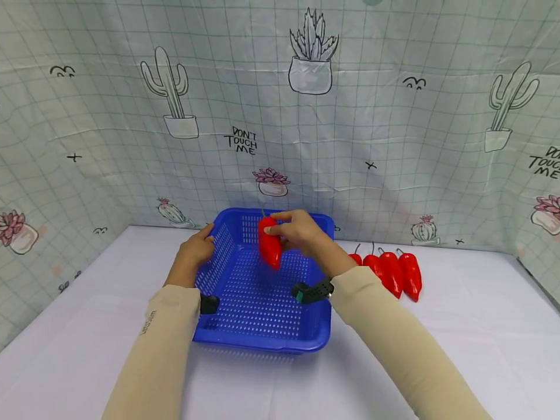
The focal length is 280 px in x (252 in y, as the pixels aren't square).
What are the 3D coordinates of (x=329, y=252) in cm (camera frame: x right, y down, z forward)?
(7.3, 6.9, 41.8)

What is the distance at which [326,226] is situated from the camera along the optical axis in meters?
0.626

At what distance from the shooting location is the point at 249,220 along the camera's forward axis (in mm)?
698

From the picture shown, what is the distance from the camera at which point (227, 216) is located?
650mm

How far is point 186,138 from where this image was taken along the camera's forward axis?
1.845ft

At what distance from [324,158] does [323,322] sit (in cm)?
32.8

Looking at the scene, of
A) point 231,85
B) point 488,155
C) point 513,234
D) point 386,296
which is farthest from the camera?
point 513,234

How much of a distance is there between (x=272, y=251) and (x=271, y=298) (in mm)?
149

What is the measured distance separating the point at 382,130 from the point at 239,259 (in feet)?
1.430

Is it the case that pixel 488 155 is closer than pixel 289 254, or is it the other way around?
pixel 488 155

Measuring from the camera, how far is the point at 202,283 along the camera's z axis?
55.2 centimetres

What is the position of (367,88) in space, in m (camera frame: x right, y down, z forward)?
(0.145, -0.226, 0.468)

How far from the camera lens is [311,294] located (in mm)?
398

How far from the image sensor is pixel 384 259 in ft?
2.054

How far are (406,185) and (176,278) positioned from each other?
0.473m

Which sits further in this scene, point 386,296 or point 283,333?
point 283,333

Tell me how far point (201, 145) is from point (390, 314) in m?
0.466

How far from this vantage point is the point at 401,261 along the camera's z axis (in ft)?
2.027

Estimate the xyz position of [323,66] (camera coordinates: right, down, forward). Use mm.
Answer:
(68, -252, 446)

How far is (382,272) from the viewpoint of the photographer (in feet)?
1.961

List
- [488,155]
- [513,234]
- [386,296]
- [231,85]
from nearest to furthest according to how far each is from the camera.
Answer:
[386,296], [231,85], [488,155], [513,234]

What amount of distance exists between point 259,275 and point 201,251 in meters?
0.181
